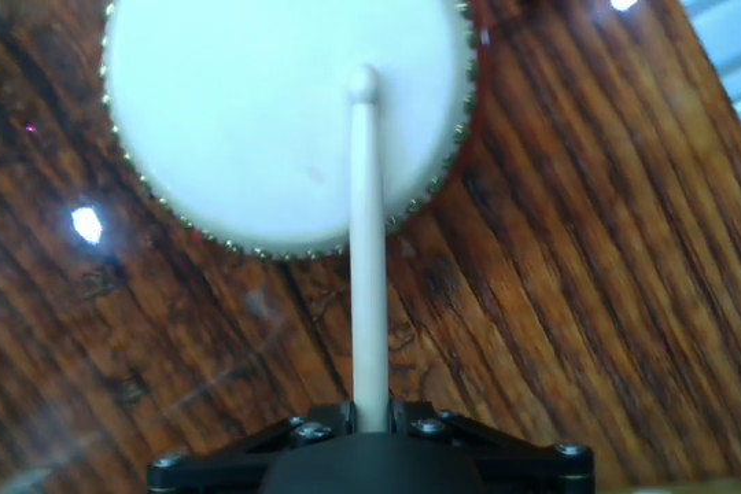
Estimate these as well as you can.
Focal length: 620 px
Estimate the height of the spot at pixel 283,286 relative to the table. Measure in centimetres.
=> 0
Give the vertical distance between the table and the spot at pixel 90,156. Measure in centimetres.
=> 0
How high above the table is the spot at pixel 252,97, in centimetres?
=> 11
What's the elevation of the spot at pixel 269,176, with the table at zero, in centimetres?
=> 11
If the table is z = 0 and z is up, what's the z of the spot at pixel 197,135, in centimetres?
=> 11
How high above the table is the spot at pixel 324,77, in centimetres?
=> 12
